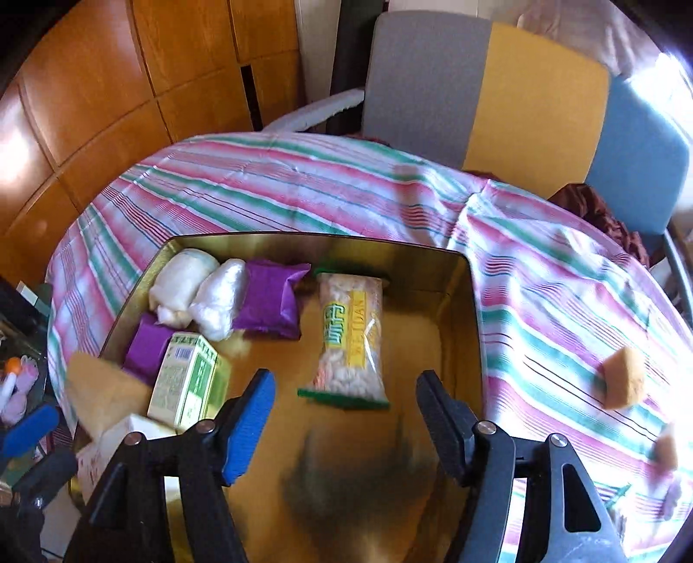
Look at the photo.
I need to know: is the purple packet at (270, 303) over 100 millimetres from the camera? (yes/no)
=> Yes
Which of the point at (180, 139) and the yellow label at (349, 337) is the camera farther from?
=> It would be the point at (180, 139).
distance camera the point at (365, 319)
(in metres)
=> Estimated at 0.183 metres.
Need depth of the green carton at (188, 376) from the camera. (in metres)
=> That's 0.159 metres.
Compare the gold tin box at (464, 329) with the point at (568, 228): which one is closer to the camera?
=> The nearer one is the gold tin box at (464, 329).
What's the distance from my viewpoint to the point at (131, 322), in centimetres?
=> The depth is 18.1 centimetres.
